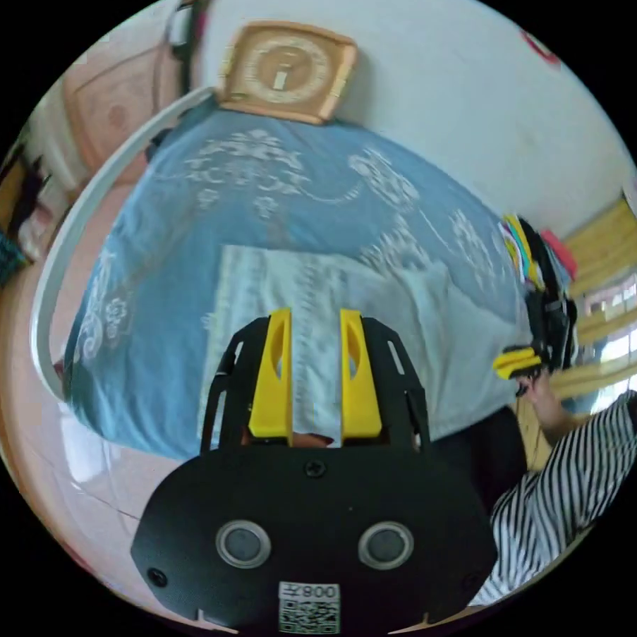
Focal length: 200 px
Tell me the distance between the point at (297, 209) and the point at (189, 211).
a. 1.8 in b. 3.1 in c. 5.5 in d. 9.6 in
d
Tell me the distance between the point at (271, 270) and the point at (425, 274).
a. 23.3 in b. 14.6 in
b
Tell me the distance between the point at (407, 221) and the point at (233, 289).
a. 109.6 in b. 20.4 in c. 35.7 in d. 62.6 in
b
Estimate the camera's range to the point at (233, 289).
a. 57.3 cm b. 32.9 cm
b
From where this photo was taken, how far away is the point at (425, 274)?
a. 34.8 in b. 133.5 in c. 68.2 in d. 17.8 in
d
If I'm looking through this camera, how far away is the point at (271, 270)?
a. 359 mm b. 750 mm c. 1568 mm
a
